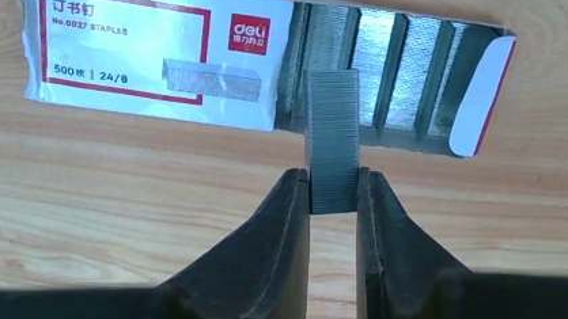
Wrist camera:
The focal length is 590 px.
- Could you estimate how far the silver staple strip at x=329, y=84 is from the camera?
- Close to 14.3 centimetres.
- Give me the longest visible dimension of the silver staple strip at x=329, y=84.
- It's 3.4 centimetres long.
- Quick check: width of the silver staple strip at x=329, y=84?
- Close to 1.3 centimetres.
